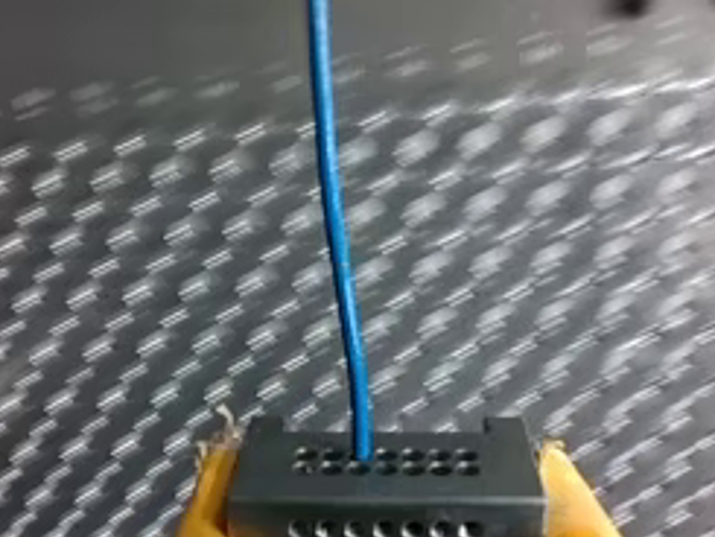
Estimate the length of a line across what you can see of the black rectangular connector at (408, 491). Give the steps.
Actual size ≈ 4.0 cm
Edge pixels: (232, 491), (541, 491)
Size in pixels = 541 - 232 = 309 px
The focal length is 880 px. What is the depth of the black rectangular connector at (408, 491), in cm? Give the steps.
Distance = focal length × actual size / size in pixels = 880 × 4.0 / 309 = 11.4 cm
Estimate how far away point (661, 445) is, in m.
0.312
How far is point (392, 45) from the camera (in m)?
0.267
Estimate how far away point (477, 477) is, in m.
0.117
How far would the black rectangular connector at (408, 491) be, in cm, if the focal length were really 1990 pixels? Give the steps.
Distance = focal length × actual size / size in pixels = 1990 × 4.0 / 309 = 25.8 cm
